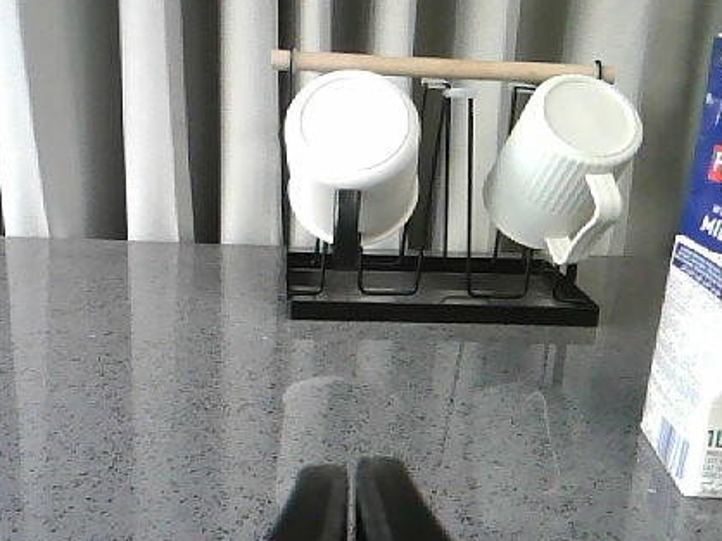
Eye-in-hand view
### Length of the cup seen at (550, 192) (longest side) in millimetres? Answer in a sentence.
My estimate is 118 mm.

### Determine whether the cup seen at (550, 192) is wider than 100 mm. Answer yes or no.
no

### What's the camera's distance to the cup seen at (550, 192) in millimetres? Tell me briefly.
About 554 mm from the camera.

